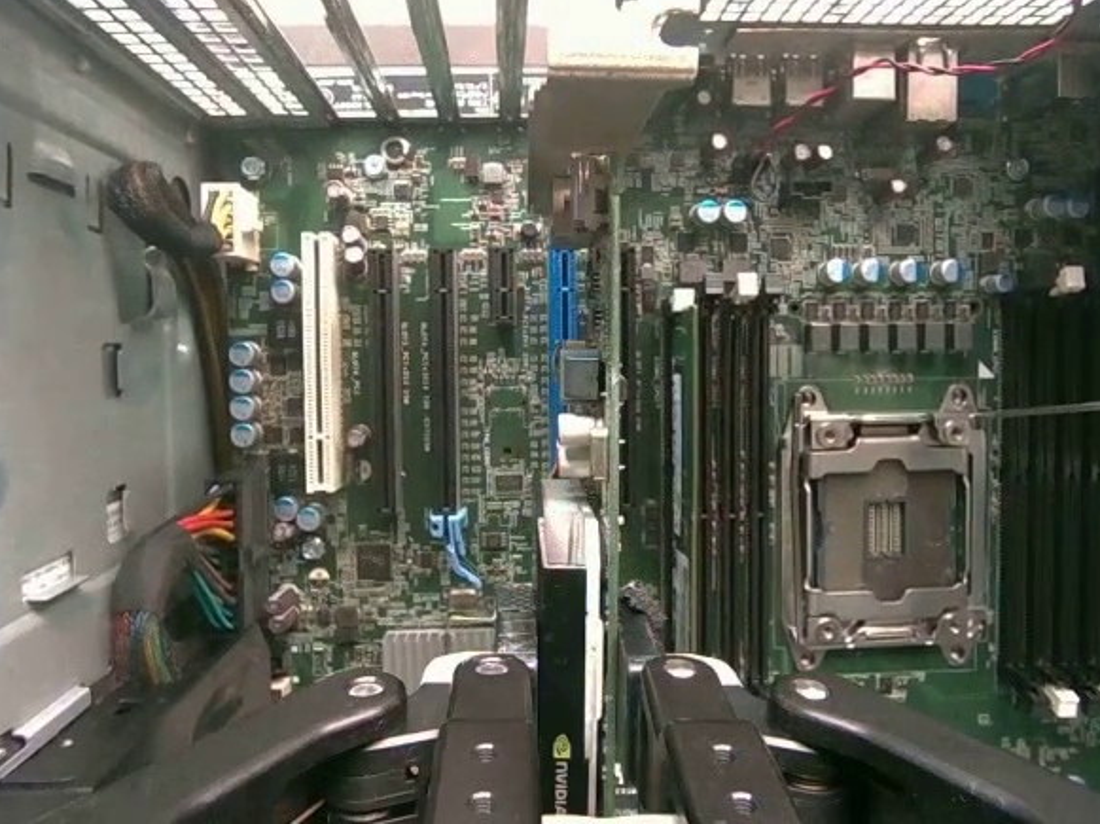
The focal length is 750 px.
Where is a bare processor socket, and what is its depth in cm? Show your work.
Location: (881, 529)
Opposite edges: (882, 414), (886, 645)
Span in pixels = √((886 - 882)² + (645 - 414)²) = 231 px
Real span ≈ 8.3 cm
Distance from the camera = focal length × real span / span in pixels = 750 × 8.3 / 231 = 26.9 cm
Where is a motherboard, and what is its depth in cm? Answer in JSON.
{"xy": [504, 408], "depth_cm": 26.1}
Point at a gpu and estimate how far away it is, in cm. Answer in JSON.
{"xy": [568, 749], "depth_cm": 11.5}
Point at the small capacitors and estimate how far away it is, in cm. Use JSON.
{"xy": [252, 408], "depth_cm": 25.0}
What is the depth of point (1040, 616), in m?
0.27
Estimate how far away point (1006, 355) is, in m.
0.27
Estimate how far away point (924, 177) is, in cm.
26.5
